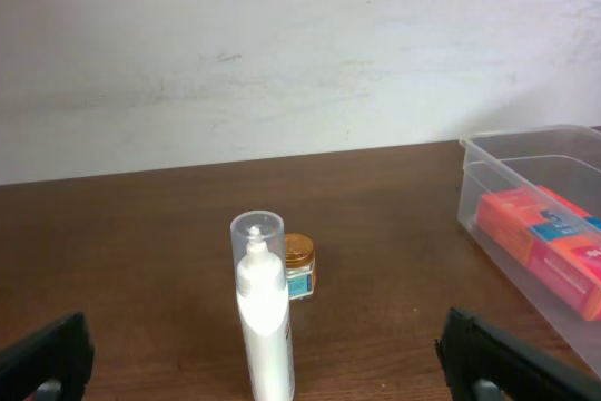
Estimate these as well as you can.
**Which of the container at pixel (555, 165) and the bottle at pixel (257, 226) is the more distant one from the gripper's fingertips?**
the container

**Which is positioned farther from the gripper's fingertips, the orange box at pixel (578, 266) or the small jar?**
the orange box

